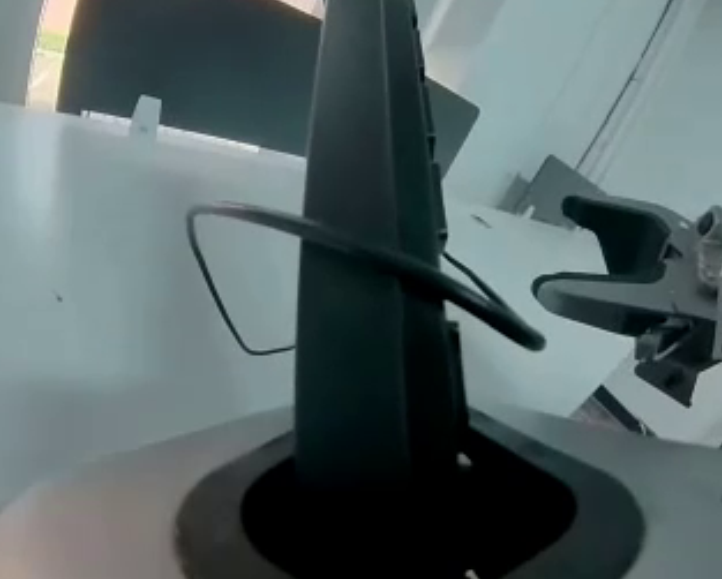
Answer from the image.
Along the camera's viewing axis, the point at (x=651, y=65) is 1046 millimeters out.
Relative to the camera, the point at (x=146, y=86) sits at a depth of 392 millimeters.
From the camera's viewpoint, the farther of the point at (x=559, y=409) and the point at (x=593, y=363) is the point at (x=593, y=363).
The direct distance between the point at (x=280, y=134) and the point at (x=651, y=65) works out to 1701 millimeters.
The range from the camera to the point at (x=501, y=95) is 814 millimeters.
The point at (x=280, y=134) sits 540 millimeters from the camera.
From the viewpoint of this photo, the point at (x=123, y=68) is 359 millimeters away.
